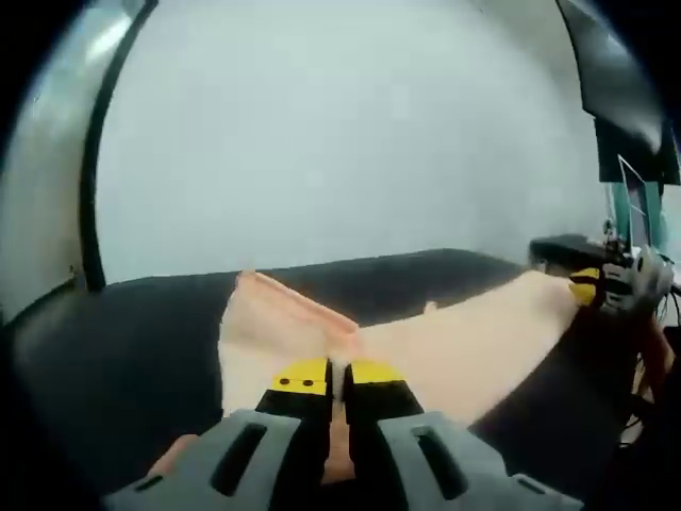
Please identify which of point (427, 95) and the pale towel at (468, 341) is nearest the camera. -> the pale towel at (468, 341)
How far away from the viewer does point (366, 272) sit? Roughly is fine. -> 51 centimeters
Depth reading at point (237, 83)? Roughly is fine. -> 43 centimeters
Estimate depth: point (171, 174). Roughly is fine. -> 43 centimeters
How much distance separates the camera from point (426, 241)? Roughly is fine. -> 71 centimeters
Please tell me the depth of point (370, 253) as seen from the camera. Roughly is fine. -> 66 centimeters
